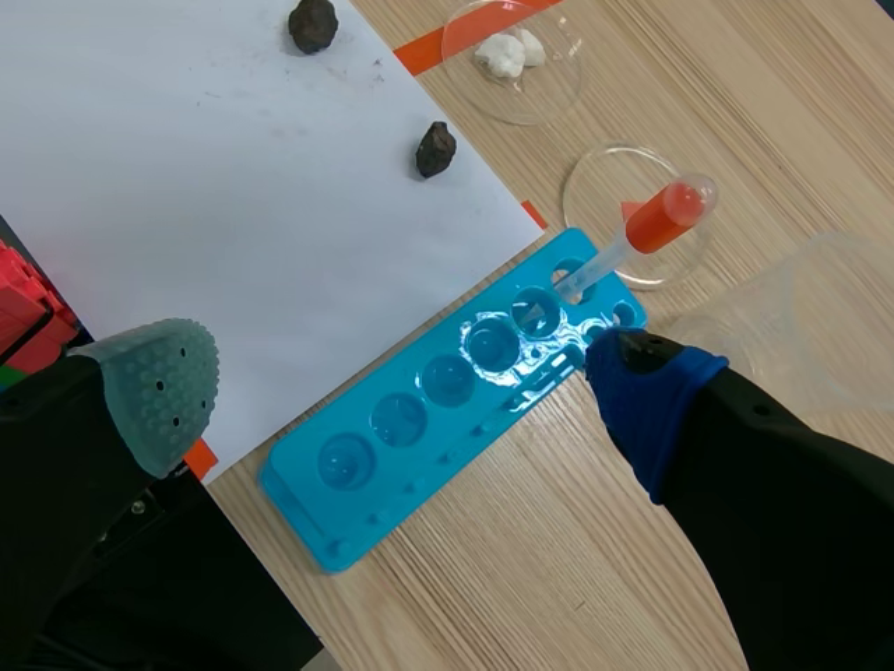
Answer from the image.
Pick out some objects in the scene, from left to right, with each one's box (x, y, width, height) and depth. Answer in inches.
white sheet of paper: [0, 0, 539, 478], 10.5 in
red plastic block: [0, 242, 77, 131], 8.6 in
blue plastic test tube rack: [261, 229, 386, 343], 7.7 in
dark brown rock: [416, 122, 41, 57], 11.2 in
clear glass petri dish: [441, 0, 141, 126], 13.2 in
white rock: [475, 34, 50, 44], 12.6 in
white rock: [514, 28, 32, 39], 13.0 in
plastic tube with red cap: [555, 173, 163, 128], 5.9 in
clear glass petri dish: [563, 143, 148, 146], 13.0 in
clear plastic beaker: [668, 233, 226, 181], 13.3 in

